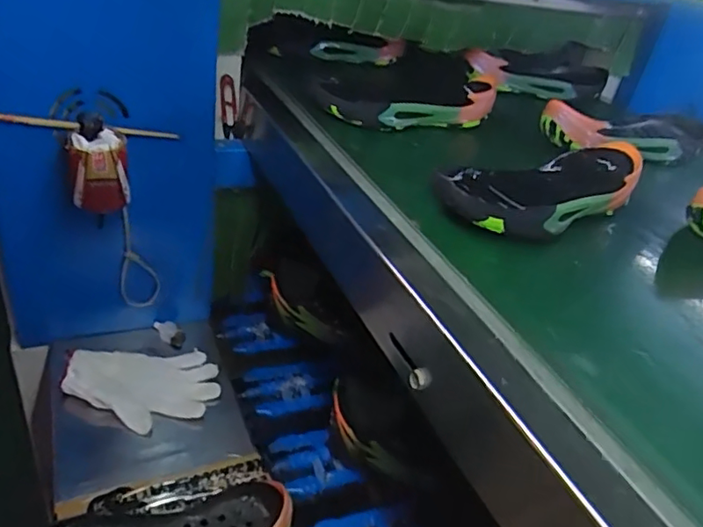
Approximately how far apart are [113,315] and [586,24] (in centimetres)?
89.7

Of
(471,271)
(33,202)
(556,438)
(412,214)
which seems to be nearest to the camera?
(556,438)

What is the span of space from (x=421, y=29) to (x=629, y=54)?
418 millimetres

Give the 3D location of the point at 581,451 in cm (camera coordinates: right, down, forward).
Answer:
(13.5, 11.1, 33.4)

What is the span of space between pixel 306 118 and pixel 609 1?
1.805 feet

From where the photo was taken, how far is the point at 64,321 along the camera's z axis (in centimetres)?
85.0

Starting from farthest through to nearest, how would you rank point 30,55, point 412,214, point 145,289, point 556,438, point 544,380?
point 30,55 > point 145,289 > point 412,214 > point 544,380 > point 556,438

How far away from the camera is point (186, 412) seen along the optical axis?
773 millimetres

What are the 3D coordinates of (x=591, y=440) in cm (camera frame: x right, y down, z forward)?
(14.6, 10.7, 34.5)

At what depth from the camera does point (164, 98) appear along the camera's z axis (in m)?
0.868

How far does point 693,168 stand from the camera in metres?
0.794

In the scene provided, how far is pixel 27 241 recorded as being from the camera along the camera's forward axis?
0.785 m

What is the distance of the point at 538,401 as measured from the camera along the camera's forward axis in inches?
14.28

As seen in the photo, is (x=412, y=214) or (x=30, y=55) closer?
(x=412, y=214)

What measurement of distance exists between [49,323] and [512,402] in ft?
2.408

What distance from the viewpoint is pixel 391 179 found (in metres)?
0.643

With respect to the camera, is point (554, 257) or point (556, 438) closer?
point (556, 438)

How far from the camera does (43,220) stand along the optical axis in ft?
2.532

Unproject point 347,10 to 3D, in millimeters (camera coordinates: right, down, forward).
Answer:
(-6, -354, 798)

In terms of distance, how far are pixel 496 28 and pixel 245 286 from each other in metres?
0.594

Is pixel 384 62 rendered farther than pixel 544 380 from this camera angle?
Yes

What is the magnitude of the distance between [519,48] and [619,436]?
2.512ft

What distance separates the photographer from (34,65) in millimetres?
945
